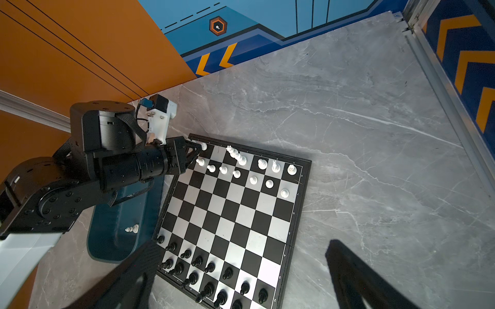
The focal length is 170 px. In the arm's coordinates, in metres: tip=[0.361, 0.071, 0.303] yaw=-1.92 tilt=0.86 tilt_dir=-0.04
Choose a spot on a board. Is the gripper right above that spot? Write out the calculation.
Board: at (235, 214)
Where the gripper would land: (286, 224)
Gap right in the image ≈ -0.103 m
Gap up in the image ≈ 0.018 m
Image right, in the arm's axes = (cos(yaw), sin(yaw)) = (cos(-1.92), sin(-1.92)) = (-0.342, -0.940)
Image up, in the arm's axes = (-sin(yaw), cos(yaw)) = (0.940, -0.342)
Move = gap right × image right + gap up × image up = -0.103 × (-0.342, -0.940) + 0.018 × (0.940, -0.342) = (0.052, 0.091) m
Goal = tip + move = (0.361, 0.071) + (0.052, 0.091) = (0.413, 0.162) m
Length of the move = √(0.052² + 0.091²) = 0.105 m
Lined up (within 0.02 m)? 0.105 ≥ 0.02, so no
